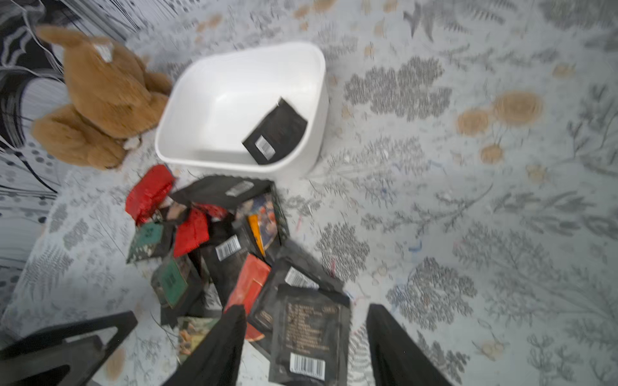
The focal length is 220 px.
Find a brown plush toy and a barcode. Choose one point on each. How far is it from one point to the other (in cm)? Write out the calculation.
Brown plush toy: at (117, 94), depth ≈ 35.1 cm
Barcode: at (307, 366), depth ≈ 21.9 cm
Offset in the image plane ≈ 44.0 cm
Depth offset = 35.1 − 21.9 = 13.2 cm
Straight-line distance = √(offset in the image plane² + depth offset²) = √(44.0² + 13.2²) = 45.9 cm
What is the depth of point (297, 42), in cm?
26.7
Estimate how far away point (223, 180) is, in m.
0.303
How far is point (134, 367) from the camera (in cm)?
29.0
